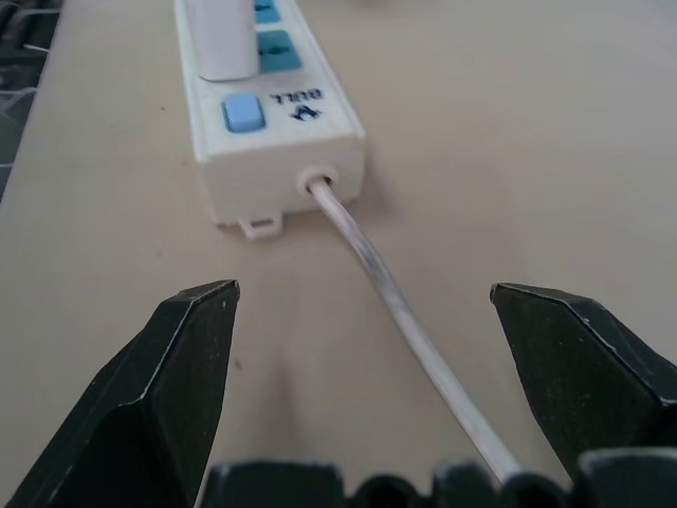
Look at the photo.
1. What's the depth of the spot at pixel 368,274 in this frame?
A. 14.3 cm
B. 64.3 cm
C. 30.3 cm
A.
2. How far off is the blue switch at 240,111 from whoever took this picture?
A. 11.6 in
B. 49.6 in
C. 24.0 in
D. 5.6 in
D.
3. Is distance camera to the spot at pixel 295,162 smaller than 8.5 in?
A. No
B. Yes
B.
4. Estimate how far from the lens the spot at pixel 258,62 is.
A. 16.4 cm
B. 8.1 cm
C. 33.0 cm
A.
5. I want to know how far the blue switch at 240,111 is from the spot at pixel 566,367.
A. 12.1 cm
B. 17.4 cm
A.
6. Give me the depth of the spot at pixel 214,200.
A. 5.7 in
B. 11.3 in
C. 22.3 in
A.
